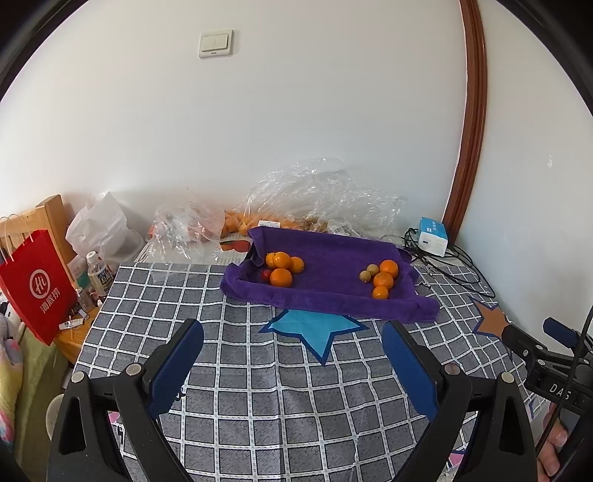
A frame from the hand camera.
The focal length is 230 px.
* **the spot at pixel 150,168 camera range:** 53.8cm
* **closer: the spot at pixel 247,245 or the purple towel @ 333,285:** The purple towel @ 333,285
* **farther one between the spot at pixel 454,243 and the spot at pixel 327,196:** The spot at pixel 454,243
* **the spot at pixel 254,165 depth from viewpoint:** 57.5cm
* **lens-to-spot at pixel 373,302 distance:** 36.1cm
* **the spot at pixel 283,247 z distance from camera:** 52.5cm
* **dist the purple towel @ 333,285 to the spot at pixel 254,165:** 38.2cm
